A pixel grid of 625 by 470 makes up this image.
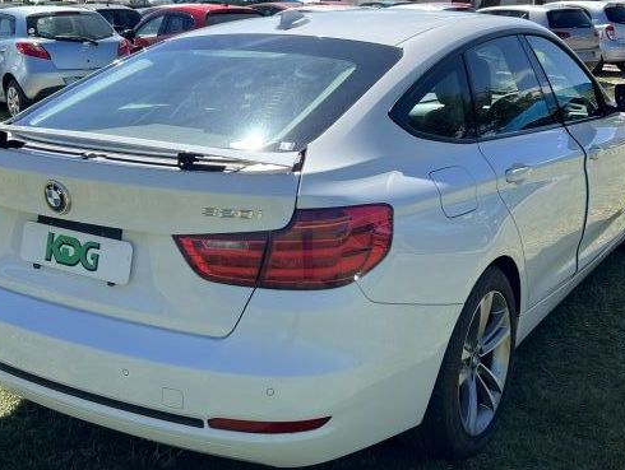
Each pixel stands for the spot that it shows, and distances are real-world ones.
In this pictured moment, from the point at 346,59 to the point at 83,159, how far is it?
108 cm

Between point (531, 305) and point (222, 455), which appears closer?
point (222, 455)

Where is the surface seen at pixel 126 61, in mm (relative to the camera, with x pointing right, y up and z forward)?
(-850, 794, 3738)

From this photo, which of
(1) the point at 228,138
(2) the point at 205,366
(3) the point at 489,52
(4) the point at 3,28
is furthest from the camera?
(4) the point at 3,28

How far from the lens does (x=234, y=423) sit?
7.81 ft

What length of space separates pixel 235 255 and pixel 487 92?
5.12 ft

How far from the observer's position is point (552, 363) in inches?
154

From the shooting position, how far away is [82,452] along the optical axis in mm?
3085

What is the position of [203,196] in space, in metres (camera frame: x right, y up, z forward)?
(-0.31, 0.11, 2.35)

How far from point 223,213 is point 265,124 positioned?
1.87ft

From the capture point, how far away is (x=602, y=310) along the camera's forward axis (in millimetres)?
4571

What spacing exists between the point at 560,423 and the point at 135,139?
2044 mm

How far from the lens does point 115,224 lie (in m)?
2.48

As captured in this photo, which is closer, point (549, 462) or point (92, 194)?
point (92, 194)

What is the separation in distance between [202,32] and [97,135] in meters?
1.13

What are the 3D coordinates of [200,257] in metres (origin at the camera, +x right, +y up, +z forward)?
(-0.32, -0.07, 2.38)

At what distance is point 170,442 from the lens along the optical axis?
2478mm

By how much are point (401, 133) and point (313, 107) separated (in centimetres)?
31

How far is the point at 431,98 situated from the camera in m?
3.03

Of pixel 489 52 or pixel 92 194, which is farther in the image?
pixel 489 52

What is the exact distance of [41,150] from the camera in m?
2.69

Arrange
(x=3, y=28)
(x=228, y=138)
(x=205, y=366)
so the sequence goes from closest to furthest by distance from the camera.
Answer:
(x=205, y=366)
(x=228, y=138)
(x=3, y=28)

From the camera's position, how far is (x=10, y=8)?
467 inches
